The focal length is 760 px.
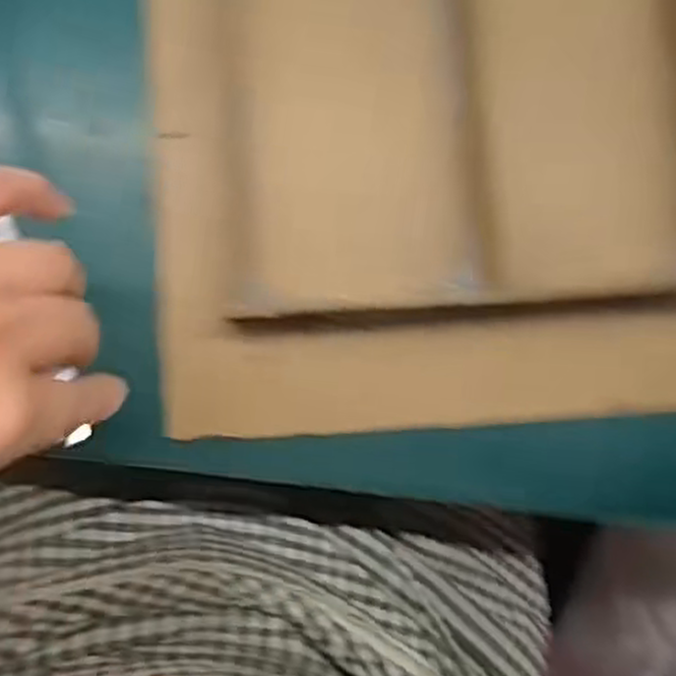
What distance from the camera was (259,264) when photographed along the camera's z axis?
1.105 feet

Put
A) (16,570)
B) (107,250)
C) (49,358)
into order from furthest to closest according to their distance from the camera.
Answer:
1. (107,250)
2. (16,570)
3. (49,358)

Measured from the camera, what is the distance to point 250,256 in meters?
0.337

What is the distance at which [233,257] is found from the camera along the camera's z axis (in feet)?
1.106

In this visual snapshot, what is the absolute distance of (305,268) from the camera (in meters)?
0.336

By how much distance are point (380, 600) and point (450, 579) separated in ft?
0.177

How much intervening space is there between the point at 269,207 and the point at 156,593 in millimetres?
190

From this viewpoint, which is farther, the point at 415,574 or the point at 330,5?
the point at 415,574

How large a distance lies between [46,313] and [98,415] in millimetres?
55

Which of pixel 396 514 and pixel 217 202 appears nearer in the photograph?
pixel 217 202

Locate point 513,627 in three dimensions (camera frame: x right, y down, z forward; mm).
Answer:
(105, 173, 486)

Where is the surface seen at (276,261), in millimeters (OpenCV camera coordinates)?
(-28, -35, 337)

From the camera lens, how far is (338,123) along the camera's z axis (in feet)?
1.096

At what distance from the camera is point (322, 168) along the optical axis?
13.19 inches

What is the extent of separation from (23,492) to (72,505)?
0.030 meters

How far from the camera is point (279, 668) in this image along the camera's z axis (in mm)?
360

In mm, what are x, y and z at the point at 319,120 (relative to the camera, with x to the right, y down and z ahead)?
(-9, -99, 334)

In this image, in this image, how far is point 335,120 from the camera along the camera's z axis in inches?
13.16

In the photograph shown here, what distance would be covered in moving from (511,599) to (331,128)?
316 millimetres

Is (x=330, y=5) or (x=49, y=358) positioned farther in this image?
(x=330, y=5)

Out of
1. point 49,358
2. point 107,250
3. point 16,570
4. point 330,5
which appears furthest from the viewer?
point 107,250

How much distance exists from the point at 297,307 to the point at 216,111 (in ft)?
0.319

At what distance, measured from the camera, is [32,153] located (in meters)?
0.418
